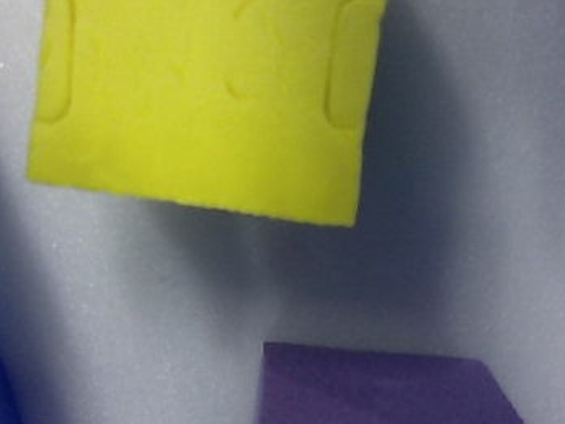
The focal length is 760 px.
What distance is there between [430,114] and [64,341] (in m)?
0.113

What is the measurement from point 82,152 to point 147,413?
97 mm

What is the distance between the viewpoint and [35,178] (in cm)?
13.4

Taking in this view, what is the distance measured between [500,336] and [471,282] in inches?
0.67

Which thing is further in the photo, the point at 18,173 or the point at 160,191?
the point at 18,173

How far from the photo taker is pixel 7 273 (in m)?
0.200

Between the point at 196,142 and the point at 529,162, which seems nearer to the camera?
the point at 196,142

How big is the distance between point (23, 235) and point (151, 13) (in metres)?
0.091

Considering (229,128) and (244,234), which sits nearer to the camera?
(229,128)

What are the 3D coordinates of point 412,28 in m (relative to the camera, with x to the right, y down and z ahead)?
(0.033, -0.046, 0.188)

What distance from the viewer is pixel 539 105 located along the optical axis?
19.0 cm

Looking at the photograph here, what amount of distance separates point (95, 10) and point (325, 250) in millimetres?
93

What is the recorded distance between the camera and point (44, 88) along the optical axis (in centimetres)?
13.2

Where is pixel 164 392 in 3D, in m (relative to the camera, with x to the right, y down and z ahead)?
(-0.032, 0.048, 0.205)

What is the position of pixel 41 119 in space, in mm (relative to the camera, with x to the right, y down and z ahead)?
(-42, -16, 133)

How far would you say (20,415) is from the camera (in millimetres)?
207

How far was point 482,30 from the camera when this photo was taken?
188mm

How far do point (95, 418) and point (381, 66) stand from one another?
12.0 cm

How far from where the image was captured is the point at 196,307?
201 mm

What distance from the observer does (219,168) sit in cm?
13.3

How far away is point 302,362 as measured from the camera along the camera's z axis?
188mm
